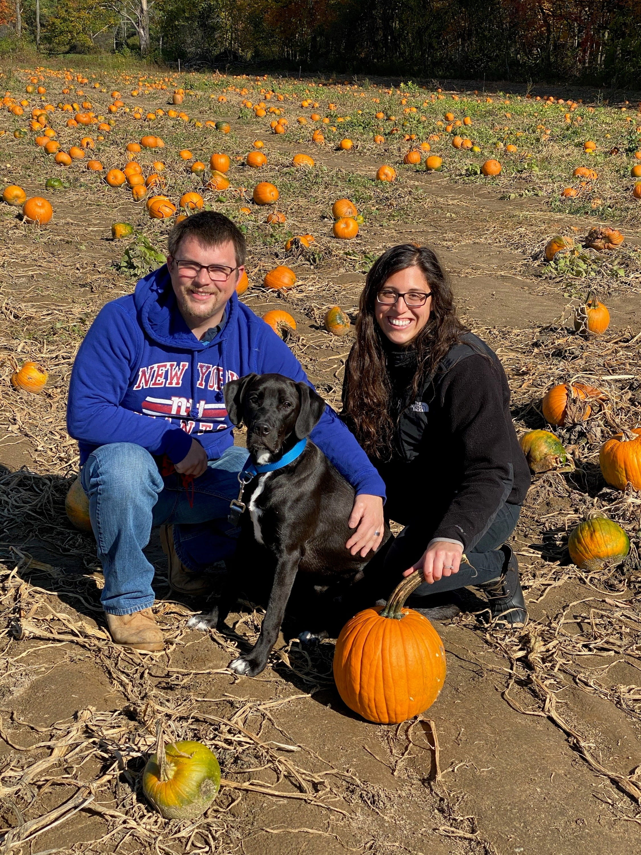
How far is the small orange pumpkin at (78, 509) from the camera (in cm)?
461.3
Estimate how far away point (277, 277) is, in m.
8.570
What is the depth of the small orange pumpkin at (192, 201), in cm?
1069.5
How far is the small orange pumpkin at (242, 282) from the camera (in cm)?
821.1
